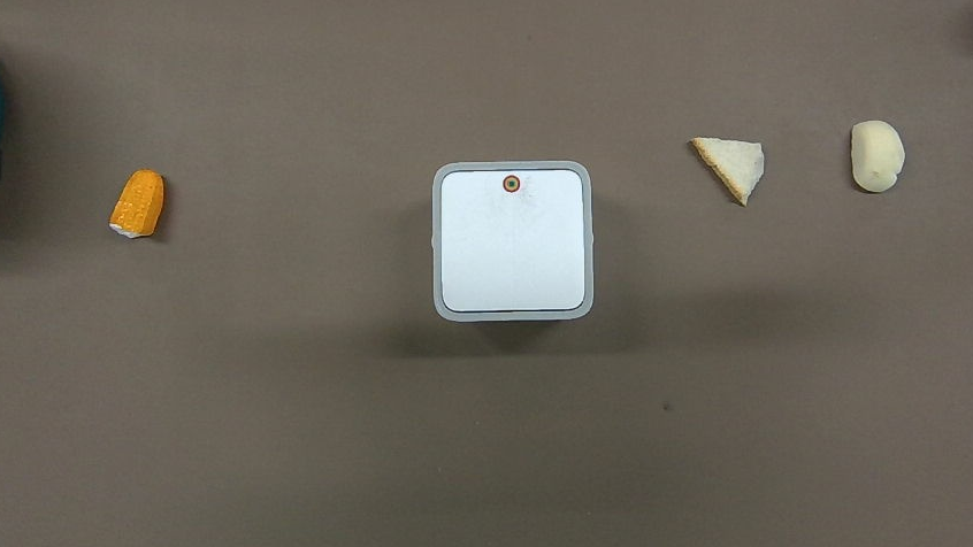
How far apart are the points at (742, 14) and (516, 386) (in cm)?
48.1
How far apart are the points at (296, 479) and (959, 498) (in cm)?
69.2
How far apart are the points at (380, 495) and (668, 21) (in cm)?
60.1
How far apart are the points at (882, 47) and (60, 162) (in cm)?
91.4
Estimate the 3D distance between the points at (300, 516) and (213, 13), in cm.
55.5
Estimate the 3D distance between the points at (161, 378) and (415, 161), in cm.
35.4
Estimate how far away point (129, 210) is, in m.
0.816
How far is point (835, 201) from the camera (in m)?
0.854
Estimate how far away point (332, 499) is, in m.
0.820
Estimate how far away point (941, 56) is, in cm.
87.5
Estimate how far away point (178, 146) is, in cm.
86.4
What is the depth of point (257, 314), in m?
0.845
